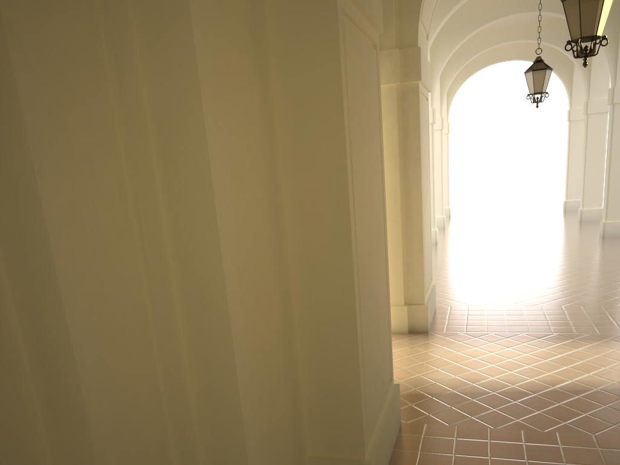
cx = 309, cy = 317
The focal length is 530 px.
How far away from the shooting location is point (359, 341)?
3760mm

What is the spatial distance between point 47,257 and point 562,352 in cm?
646

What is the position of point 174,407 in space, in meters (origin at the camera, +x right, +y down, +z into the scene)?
(-0.73, 0.49, 2.85)

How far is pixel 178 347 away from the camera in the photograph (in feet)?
9.48

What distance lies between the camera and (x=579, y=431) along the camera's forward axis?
194 inches

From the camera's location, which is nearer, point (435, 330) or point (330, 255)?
point (330, 255)

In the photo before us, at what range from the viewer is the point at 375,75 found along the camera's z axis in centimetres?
426

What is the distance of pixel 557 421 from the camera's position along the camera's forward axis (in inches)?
202

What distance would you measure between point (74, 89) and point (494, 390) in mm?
5119

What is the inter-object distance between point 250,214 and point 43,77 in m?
1.27

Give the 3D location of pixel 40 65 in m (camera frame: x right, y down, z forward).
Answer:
(-1.03, -0.96, 2.03)

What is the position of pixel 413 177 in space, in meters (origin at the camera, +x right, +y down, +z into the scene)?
(1.48, -2.00, 7.60)

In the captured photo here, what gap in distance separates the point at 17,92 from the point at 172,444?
1828 mm

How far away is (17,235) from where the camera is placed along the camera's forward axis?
83.4 inches

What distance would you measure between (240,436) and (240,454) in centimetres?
12

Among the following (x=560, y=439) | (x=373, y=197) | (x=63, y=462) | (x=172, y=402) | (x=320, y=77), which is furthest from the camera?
(x=560, y=439)

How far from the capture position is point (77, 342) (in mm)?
2219

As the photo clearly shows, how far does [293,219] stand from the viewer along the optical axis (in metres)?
3.60

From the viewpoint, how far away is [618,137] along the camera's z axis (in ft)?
47.2

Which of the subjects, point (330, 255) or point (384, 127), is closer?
point (330, 255)

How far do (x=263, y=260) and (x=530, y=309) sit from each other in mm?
6837

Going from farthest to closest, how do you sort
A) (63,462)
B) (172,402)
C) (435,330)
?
(435,330)
(172,402)
(63,462)
